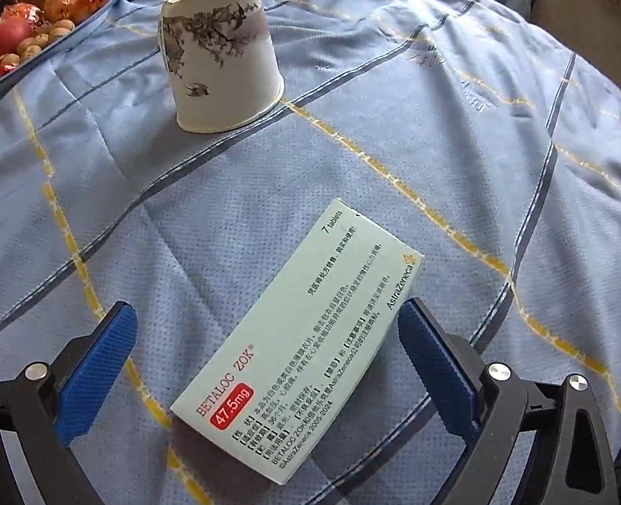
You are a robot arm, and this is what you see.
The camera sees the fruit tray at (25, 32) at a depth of 23 centimeters.
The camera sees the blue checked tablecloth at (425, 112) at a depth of 19 centimeters.
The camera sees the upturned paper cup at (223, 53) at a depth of 14 centimeters.
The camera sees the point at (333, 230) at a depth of 12 centimeters.
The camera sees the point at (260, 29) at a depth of 15 centimeters.
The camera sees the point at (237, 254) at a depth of 14 centimeters.
